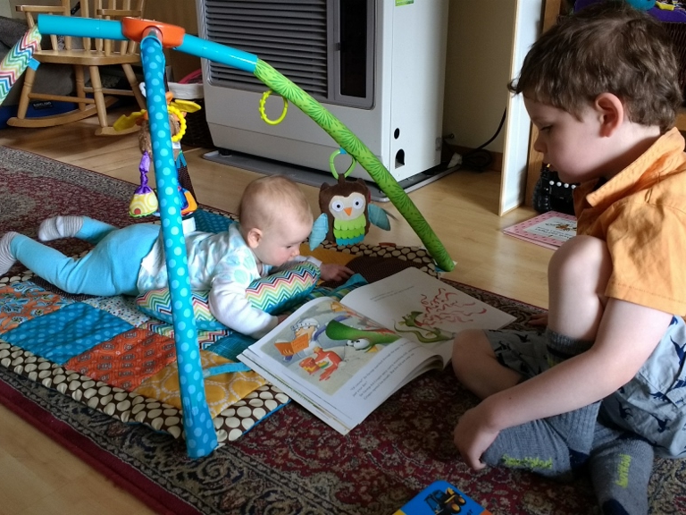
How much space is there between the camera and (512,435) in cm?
87

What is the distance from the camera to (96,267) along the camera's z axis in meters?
1.32

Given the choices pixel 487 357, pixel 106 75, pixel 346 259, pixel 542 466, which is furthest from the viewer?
pixel 106 75

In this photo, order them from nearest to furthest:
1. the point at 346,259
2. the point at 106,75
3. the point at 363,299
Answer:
the point at 363,299, the point at 346,259, the point at 106,75

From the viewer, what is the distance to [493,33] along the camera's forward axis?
2.14 m

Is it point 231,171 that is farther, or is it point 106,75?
point 106,75

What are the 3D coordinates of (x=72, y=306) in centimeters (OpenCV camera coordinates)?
(-53, 10, 132)

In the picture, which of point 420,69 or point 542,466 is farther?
point 420,69

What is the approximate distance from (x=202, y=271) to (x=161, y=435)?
36 cm

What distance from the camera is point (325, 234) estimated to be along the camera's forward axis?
60.5 inches

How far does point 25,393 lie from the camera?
1.09 m

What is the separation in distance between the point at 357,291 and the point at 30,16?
227cm

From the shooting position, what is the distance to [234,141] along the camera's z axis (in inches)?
95.1

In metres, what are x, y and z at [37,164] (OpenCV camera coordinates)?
(-1.08, -0.33, 2.36)

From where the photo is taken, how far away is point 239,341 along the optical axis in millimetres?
1195

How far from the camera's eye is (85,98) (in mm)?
2953

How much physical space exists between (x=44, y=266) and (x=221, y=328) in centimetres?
42

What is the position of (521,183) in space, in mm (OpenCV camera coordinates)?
(522, -216, 1951)

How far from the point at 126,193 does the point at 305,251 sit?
0.78 meters

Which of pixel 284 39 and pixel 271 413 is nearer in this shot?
pixel 271 413

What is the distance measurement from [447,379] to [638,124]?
19.9 inches

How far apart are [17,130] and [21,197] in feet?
3.49
